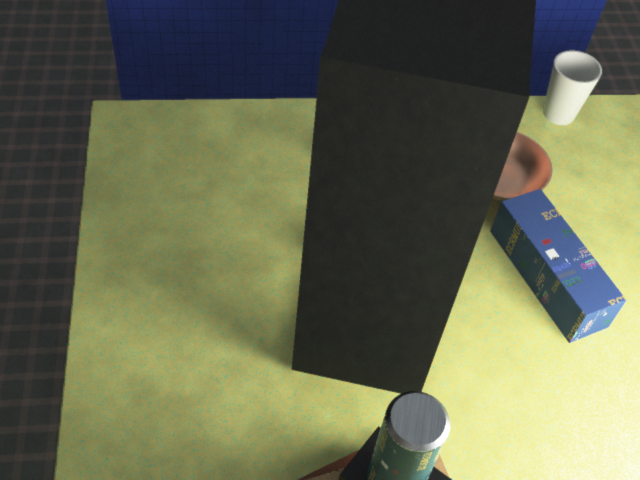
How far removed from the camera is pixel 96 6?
2451 mm

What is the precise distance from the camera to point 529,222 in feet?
3.786

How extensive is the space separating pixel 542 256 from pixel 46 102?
153.3 cm

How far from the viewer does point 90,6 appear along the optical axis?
2.449m

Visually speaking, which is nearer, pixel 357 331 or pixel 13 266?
pixel 357 331

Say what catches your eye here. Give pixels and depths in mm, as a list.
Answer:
- cup (569, 91): 1308 mm

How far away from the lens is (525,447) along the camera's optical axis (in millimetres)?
1030

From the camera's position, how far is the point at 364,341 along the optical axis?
98.0cm

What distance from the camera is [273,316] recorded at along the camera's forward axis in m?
1.117

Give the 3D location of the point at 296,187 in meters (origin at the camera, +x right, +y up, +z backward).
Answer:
(-0.035, 0.078, -1.255)

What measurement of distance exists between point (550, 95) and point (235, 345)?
657mm

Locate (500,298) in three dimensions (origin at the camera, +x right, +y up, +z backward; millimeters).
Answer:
(249, -81, -1160)

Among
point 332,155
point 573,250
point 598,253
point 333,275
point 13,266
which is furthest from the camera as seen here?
point 13,266

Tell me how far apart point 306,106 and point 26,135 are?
105.6cm

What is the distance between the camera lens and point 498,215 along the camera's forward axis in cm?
119.3

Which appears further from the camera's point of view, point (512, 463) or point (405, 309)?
point (512, 463)

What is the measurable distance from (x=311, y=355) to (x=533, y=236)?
35.1cm

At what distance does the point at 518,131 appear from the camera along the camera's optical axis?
4.461ft
